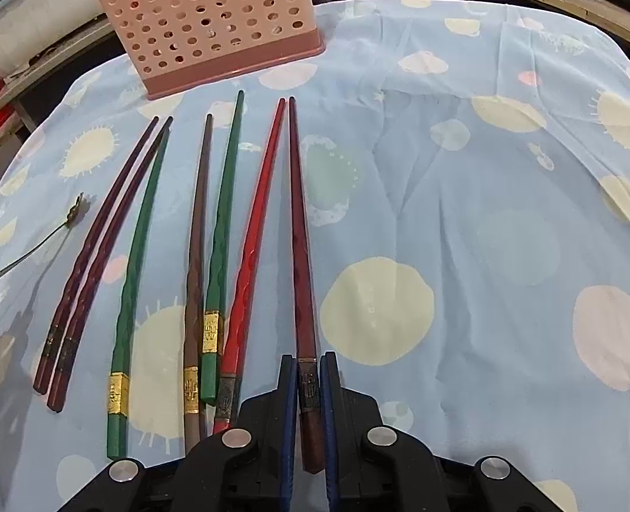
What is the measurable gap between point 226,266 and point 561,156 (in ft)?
0.635

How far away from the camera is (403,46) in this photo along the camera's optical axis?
281 millimetres

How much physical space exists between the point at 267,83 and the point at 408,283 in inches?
8.41

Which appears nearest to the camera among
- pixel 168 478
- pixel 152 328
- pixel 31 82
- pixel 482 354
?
pixel 168 478

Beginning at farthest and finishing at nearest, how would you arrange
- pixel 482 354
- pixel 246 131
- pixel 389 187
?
pixel 246 131 → pixel 389 187 → pixel 482 354

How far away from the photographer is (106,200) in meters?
0.227

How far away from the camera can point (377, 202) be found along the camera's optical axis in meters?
0.180

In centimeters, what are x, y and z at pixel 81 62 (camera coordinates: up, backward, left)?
(39.2, -53.9, 45.7)

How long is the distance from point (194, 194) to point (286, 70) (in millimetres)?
147

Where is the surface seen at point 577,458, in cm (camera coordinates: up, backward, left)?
(-7.0, -9.0, -9.5)

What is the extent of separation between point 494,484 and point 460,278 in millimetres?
100

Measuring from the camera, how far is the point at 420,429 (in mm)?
113

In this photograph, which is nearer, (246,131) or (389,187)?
(389,187)

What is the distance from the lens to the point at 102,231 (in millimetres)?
212

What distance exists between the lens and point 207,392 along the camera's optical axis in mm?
132

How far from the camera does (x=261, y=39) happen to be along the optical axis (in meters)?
0.288

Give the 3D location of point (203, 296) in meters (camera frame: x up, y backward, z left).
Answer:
(-0.019, -0.166, 0.053)

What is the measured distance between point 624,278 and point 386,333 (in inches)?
4.70

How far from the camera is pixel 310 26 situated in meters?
0.287

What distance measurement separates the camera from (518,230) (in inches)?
6.02

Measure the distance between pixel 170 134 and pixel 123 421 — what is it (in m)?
0.215

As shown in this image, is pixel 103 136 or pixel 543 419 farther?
pixel 103 136
